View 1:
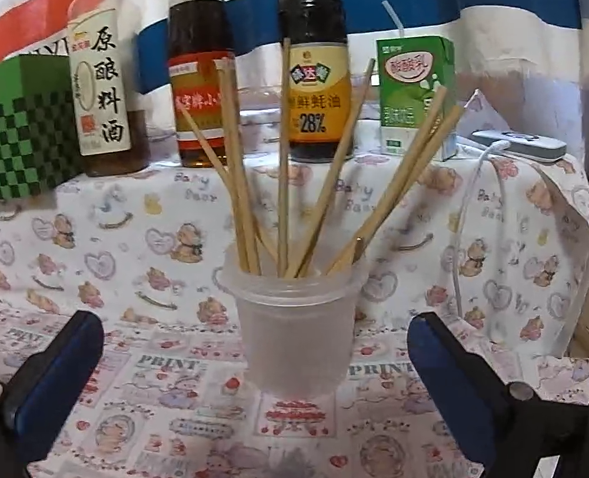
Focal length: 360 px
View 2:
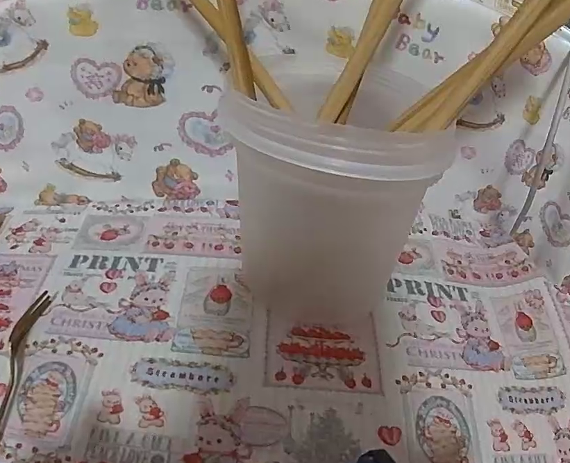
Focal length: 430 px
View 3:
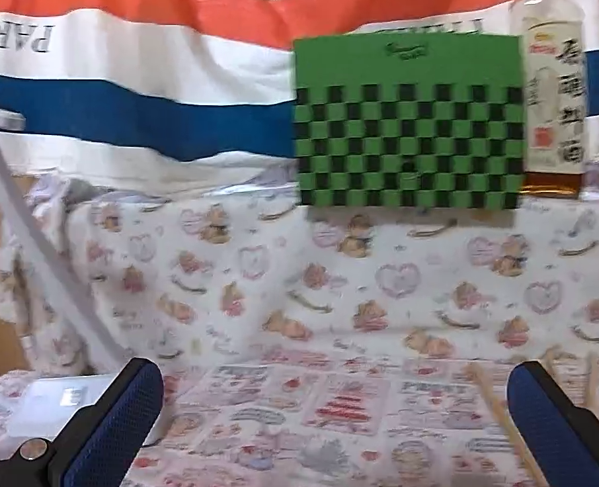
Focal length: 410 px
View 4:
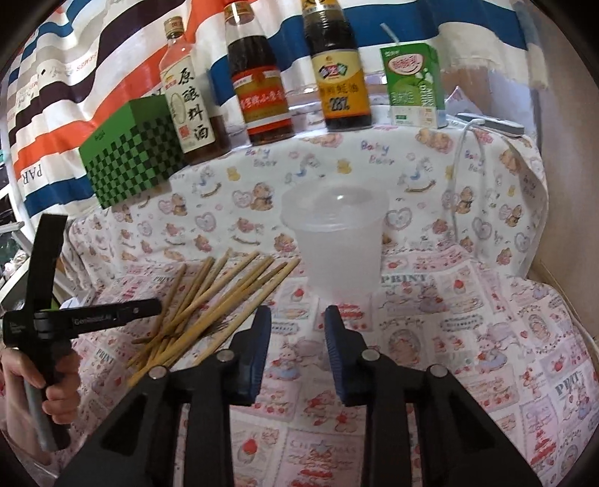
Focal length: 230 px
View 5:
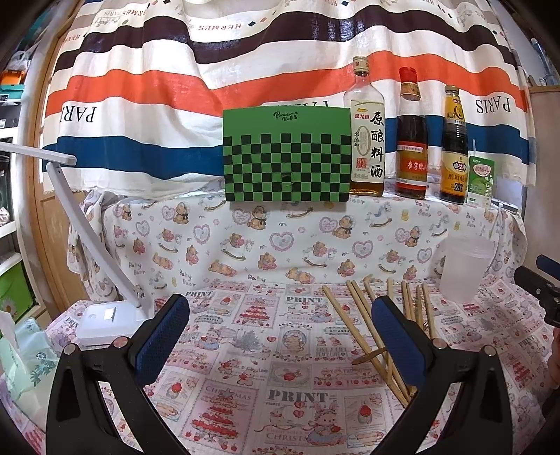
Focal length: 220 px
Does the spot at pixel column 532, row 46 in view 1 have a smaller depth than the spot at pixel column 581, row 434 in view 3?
No.
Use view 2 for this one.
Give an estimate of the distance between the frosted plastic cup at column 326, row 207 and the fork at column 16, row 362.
About 15.2 cm.
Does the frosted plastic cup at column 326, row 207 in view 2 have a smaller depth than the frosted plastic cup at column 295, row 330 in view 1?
Yes.
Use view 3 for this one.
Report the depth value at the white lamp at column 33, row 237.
About 22.8 cm.
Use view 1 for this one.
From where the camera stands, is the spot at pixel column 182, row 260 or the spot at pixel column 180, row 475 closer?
The spot at pixel column 180, row 475.
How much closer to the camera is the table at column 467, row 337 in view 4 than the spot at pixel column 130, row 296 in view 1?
17.7 cm.
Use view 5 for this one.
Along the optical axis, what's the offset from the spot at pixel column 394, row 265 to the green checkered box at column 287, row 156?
About -6.7 cm.
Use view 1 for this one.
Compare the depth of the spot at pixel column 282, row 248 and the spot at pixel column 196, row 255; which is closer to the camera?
The spot at pixel column 282, row 248.
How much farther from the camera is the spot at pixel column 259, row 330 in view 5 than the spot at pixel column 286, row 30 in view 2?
3.9 cm.
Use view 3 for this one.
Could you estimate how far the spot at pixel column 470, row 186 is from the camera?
About 27.6 cm.
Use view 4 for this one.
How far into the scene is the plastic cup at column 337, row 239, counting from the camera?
About 17.2 cm.
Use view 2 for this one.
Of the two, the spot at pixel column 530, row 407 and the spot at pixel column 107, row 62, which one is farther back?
The spot at pixel column 107, row 62.
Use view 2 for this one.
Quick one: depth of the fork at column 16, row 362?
About 15.9 cm.
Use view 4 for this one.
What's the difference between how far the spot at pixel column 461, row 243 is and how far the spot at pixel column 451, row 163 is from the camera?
About 5.4 cm.
